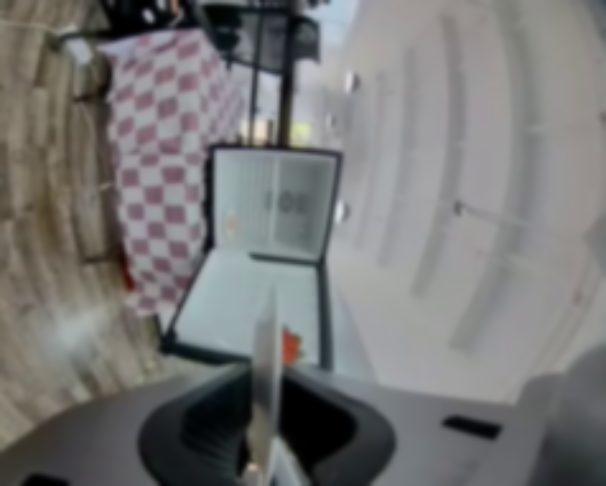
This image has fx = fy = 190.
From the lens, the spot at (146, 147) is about 49.6 cm away.
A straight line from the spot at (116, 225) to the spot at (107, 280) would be 35.4 cm long.
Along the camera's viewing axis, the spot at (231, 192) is 81.2 cm out.
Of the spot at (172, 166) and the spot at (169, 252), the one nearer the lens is the spot at (172, 166).
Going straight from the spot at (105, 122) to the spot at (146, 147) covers 68.7 cm.
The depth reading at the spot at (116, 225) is 88.7 cm.
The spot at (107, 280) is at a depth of 81.3 cm.
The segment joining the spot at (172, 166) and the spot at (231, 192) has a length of 30.8 cm.
